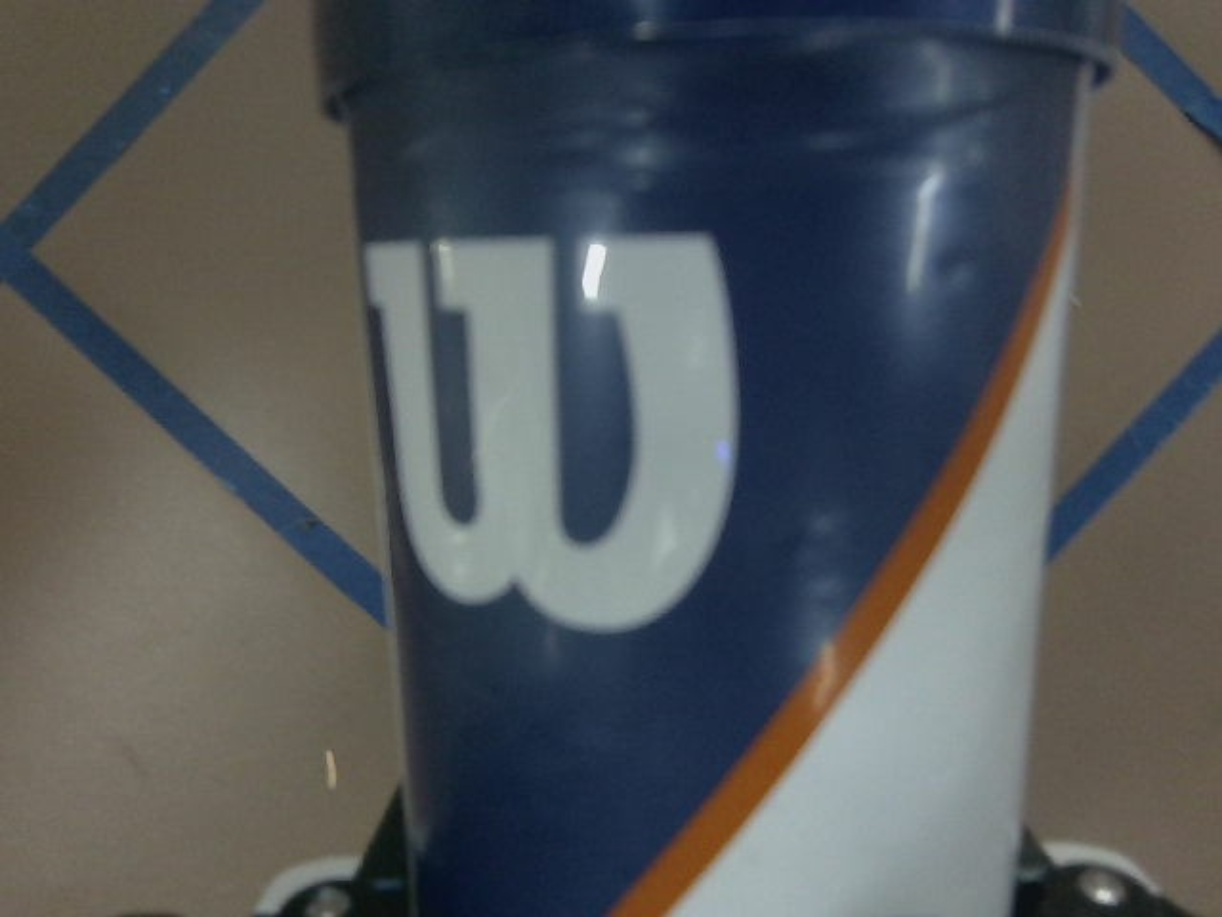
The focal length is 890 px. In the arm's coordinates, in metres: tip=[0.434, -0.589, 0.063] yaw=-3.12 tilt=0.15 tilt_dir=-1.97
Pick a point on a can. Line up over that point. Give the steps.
Can: at (718, 266)
Where the gripper would land: (647, 693)
Offset right in the picture ≈ -0.005 m (as if seen from straight overhead; perspective puts the point's pixel right of the landing spot)
Offset up in the picture ≈ 0.072 m
Picture right, in the arm's axes = (cos(yaw), sin(yaw)) = (cos(-3.12), sin(-3.12)) = (-1.000, -0.022)
Picture up, in the arm's axes = (-sin(yaw), cos(yaw)) = (0.022, -1.000)
Move = offset right × picture right + offset up × picture up = -0.005 × (-1.000, -0.022) + 0.072 × (0.022, -1.000) = (0.007, -0.072) m
Target = tip + move = (0.434, -0.589) + (0.007, -0.072) = (0.441, -0.661) m
Length of the move = √(0.007² + (-0.072)²) = 0.072 m
Lined up already (within 0.02 m)? 0.072 ≥ 0.02, so no
